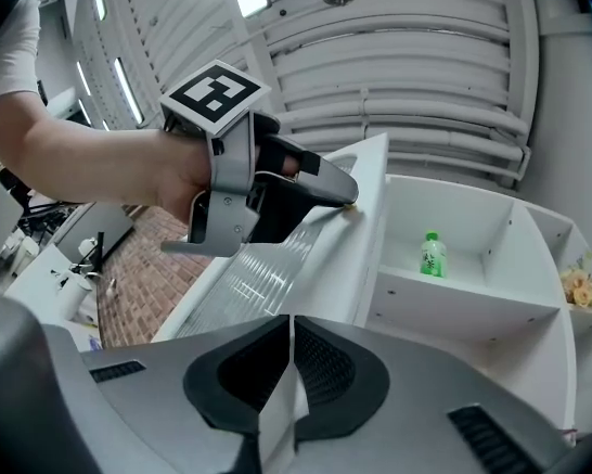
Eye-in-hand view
The spot at pixel column 240, row 91 is more remote from the camera than the spot at pixel column 219, row 338 by 1.1 inches.
The spot at pixel column 413, row 257 is more remote from the camera than the spot at pixel column 438, row 278 by 10.0 inches.
The spot at pixel column 284, row 240 is more remote from the camera than the spot at pixel column 282, row 173 by 2.3 inches.
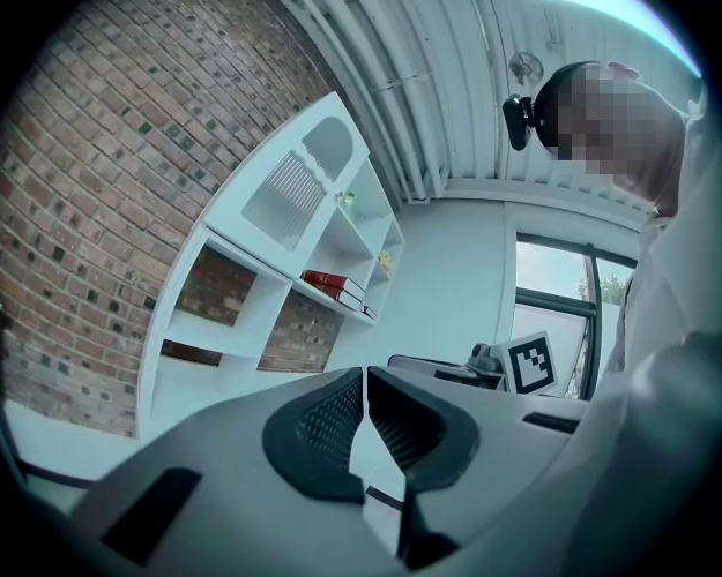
The spot at pixel column 352, row 361 is more remote from the camera than the spot at pixel column 253, row 201 by 27.7 inches.
The spot at pixel column 503, row 212 is more remote from the camera than the spot at pixel column 511, row 361 by 44.5 inches.
The spot at pixel column 327, row 180 is more remote from the camera than the spot at pixel column 485, row 364 by 13.9 inches.
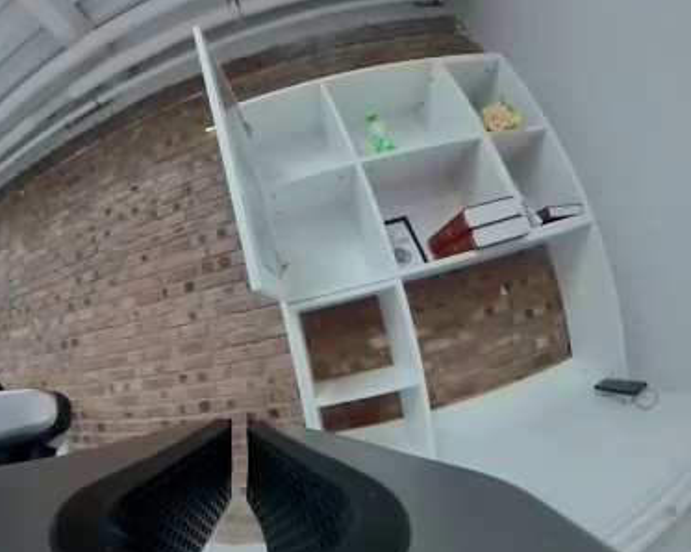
The spot at pixel column 493, row 304 is more remote from the camera than the spot at pixel column 280, row 512 by 38.0 inches.
The spot at pixel column 371, row 338 is more remote from the camera than the spot at pixel column 351, row 449 by 35.3 inches.
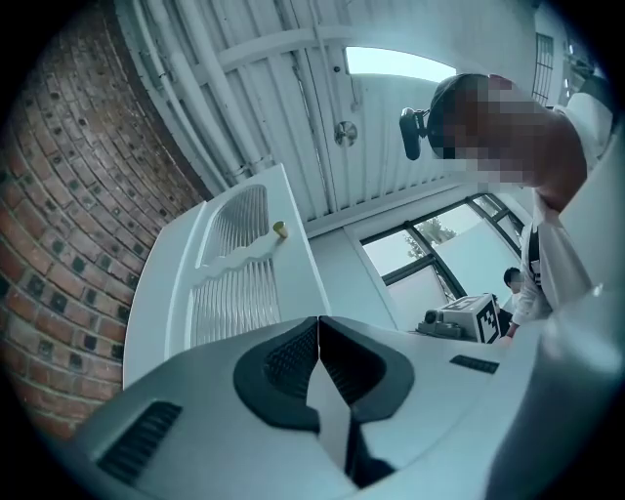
The spot at pixel column 399, row 236 is more remote from the camera than the spot at pixel column 186, row 335 by 74.8 inches.
